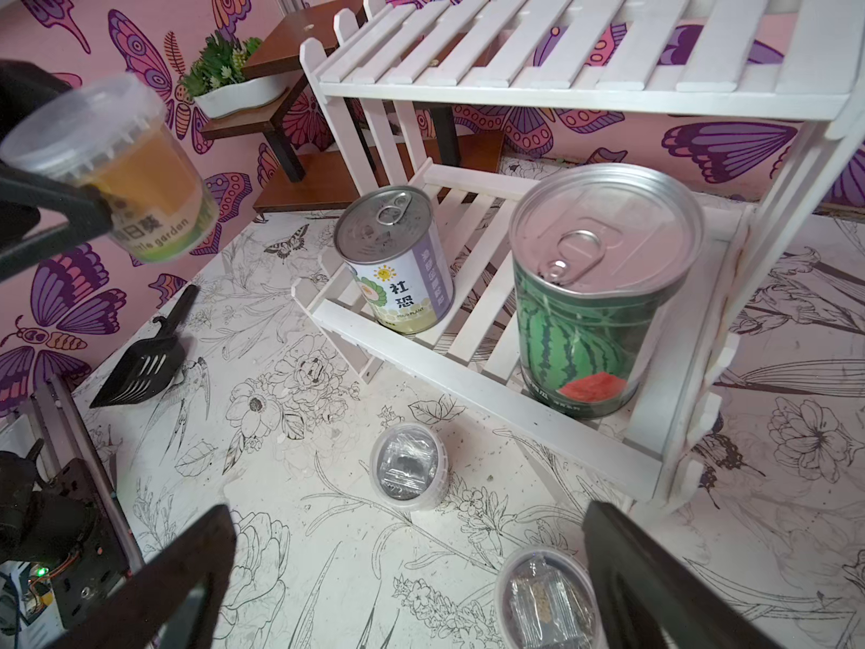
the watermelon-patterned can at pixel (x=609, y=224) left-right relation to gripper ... Right.
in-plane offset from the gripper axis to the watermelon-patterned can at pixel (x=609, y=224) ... Right: 8.5 cm, up: 5.1 cm.
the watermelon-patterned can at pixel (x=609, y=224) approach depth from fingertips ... 9.8 cm.
